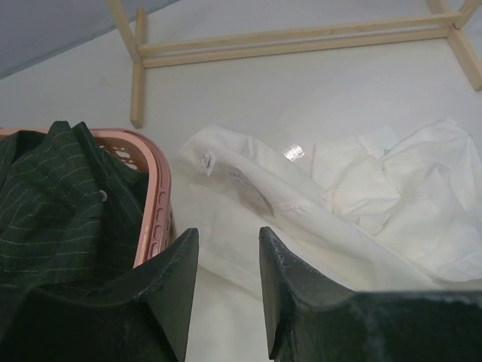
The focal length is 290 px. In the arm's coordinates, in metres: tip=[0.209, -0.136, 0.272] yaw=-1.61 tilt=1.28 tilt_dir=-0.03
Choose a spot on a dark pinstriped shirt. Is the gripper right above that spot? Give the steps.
Dark pinstriped shirt: at (53, 197)
Where the gripper would land: (240, 286)
Error right in the image ≈ -0.154 m
Error up in the image ≈ 0.054 m
Image right, in the arm's axes = (cos(yaw), sin(yaw)) = (cos(-1.61), sin(-1.61)) = (-0.039, -0.999)
Image up, in the arm's axes = (-sin(yaw), cos(yaw)) = (0.999, -0.039)
Move = error right * image right + error up * image up = -0.154 * (-0.039, -0.999) + 0.054 * (0.999, -0.039) = (0.060, 0.152) m
New position = tip + move = (0.209, -0.136) + (0.060, 0.152) = (0.269, 0.016) m
Distance to move = sqrt(0.060^2 + 0.152^2) = 0.163 m
Lined up (within 0.02 m)? 0.163 >= 0.02, so no
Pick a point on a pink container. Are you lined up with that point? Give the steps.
Pink container: at (162, 203)
Where the gripper would land: (240, 286)
Error right in the image ≈ -0.064 m
Error up in the image ≈ 0.052 m
Image right, in the arm's axes = (cos(yaw), sin(yaw)) = (cos(-1.61), sin(-1.61)) = (-0.039, -0.999)
Image up, in the arm's axes = (-sin(yaw), cos(yaw)) = (0.999, -0.039)
Move = error right * image right + error up * image up = -0.064 * (-0.039, -0.999) + 0.052 * (0.999, -0.039) = (0.054, 0.062) m
New position = tip + move = (0.209, -0.136) + (0.054, 0.062) = (0.263, -0.074) m
Distance to move = sqrt(0.054^2 + 0.062^2) = 0.082 m
Lined up (within 0.02 m)? 0.082 >= 0.02, so no
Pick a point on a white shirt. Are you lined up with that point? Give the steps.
White shirt: at (376, 197)
Where the gripper would land: (240, 286)
Error right in the image ≈ 0.181 m
Error up in the image ≈ 0.109 m
Image right, in the arm's axes = (cos(yaw), sin(yaw)) = (cos(-1.61), sin(-1.61)) = (-0.039, -0.999)
Image up, in the arm's axes = (-sin(yaw), cos(yaw)) = (0.999, -0.039)
Move = error right * image right + error up * image up = 0.181 * (-0.039, -0.999) + 0.109 * (0.999, -0.039) = (0.102, -0.185) m
New position = tip + move = (0.209, -0.136) + (0.102, -0.185) = (0.311, -0.321) m
Distance to move = sqrt(0.102^2 + (-0.185)^2) = 0.211 m
Lined up (within 0.02 m)? 0.211 >= 0.02, so no
